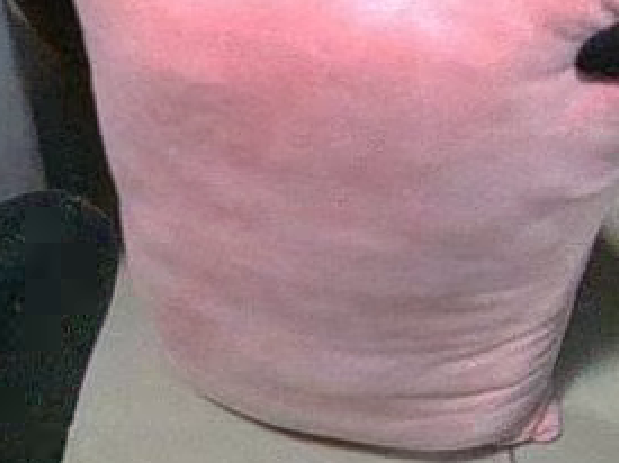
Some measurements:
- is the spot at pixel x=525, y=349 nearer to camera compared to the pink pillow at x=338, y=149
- no
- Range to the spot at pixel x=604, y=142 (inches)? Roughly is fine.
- 14 inches from the camera.
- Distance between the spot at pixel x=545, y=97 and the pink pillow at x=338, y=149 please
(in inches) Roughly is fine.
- Straight line: 3 inches.
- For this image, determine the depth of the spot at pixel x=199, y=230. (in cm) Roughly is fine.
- Somewhere near 44 centimetres.
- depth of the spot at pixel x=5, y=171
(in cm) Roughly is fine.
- The depth is 53 centimetres.
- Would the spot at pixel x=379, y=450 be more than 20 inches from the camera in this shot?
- yes
